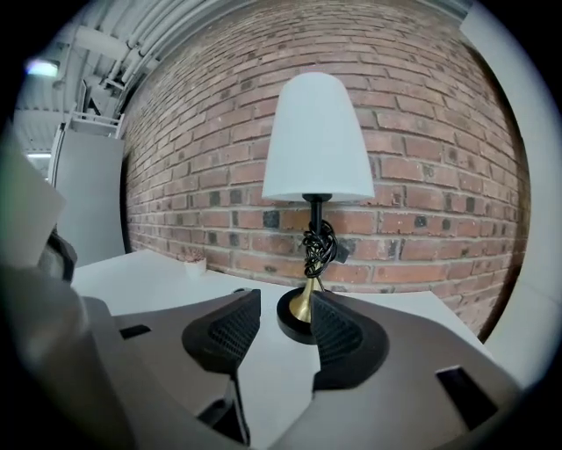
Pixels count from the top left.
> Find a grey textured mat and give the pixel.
not in view
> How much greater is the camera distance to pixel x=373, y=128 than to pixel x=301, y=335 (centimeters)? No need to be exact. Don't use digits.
six centimetres
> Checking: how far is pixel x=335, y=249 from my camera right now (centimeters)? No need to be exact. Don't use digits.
eighteen centimetres
